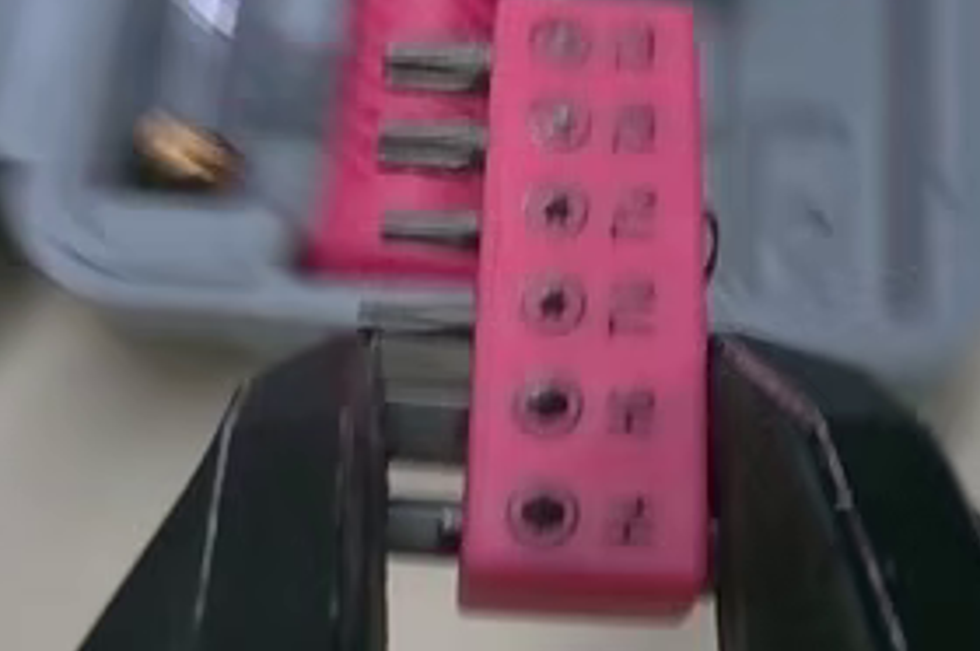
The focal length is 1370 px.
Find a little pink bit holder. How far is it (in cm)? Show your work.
Pixel: (575, 316)
Edges: (476, 301), (703, 309)
Apparent size = sqrt((703 - 476)^2 + (309 - 301)^2) = 227 px
True size: about 1.6 cm
Depth = focal length * true size / apparent size = 1370 * 1.6 / 227 = 9.7 cm
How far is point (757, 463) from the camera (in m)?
0.080
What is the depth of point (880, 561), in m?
0.066
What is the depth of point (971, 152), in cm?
17.6
